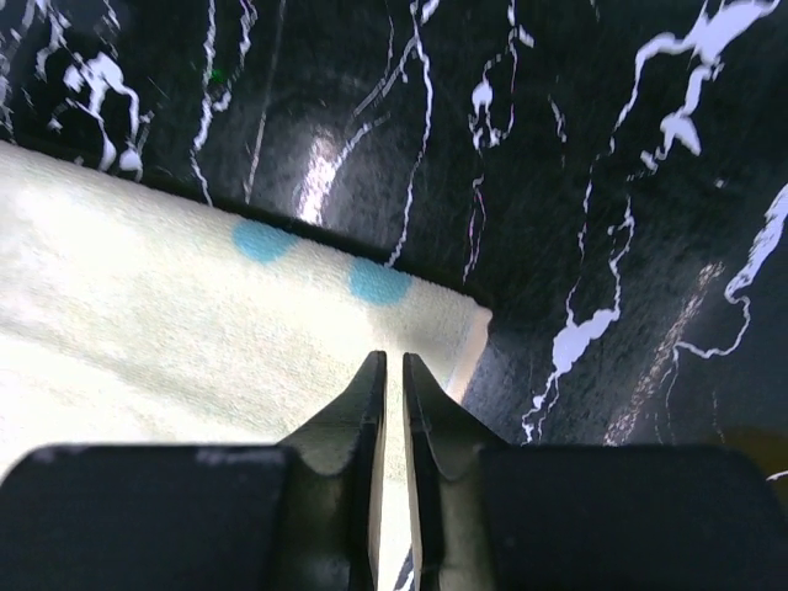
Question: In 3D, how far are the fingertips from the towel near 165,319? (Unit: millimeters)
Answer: roughly 101 mm

